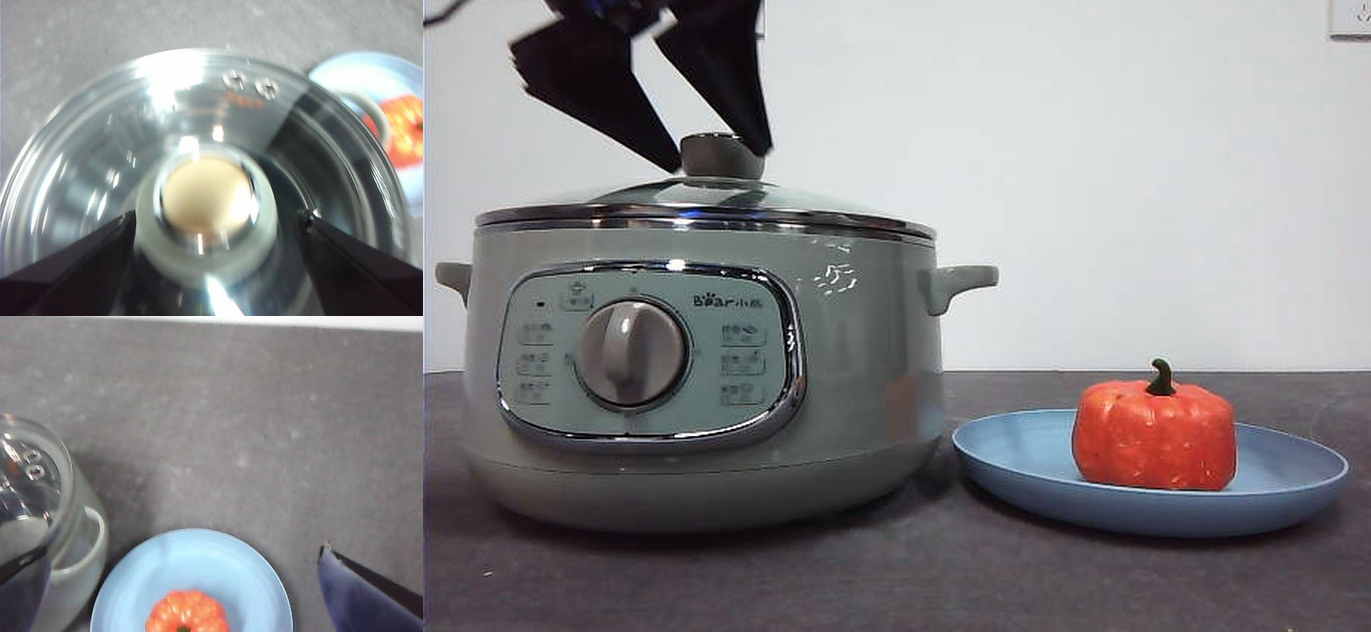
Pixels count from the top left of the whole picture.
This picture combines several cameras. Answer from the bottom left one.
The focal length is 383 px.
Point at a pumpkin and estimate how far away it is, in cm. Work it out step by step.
Position in the image: (187, 623)
Edges: (145, 630), (227, 625)
Span in pixels = sqrt((227 - 145)**2 + (630 - 625)**2) = 82 px
Physical span ~ 7.4 cm
Depth = focal length * physical span / span in pixels = 383 * 7.4 / 82 = 34.6 cm
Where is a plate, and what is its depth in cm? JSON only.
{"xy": [247, 594], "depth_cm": 40.8}
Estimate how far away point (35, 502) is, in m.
0.471
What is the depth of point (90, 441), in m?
0.580
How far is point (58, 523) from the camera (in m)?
0.331
